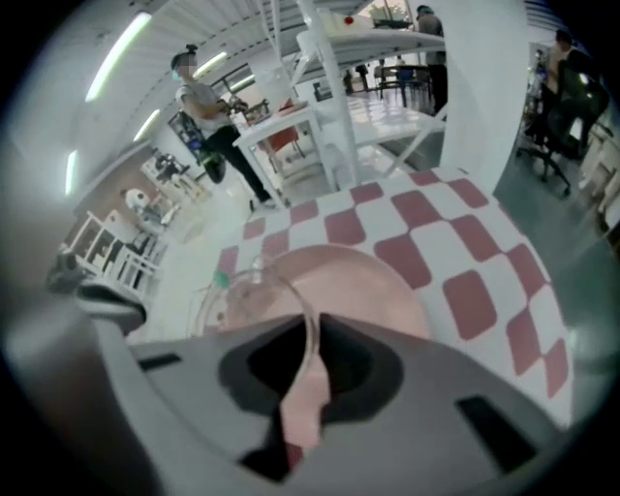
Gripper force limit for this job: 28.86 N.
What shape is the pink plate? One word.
Round
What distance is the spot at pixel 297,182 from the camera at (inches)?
65.7in
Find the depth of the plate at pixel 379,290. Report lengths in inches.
6.6in
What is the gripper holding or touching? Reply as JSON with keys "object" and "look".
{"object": "cup or similar container", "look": "clear, see-through, with a rounded rim"}
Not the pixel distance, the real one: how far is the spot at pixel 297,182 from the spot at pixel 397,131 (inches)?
52.2in
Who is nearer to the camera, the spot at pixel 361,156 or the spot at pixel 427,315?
The spot at pixel 427,315
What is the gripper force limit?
The gripper force limit is 28.86 N.
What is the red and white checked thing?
It is a tablecloth or similar covering on the table.
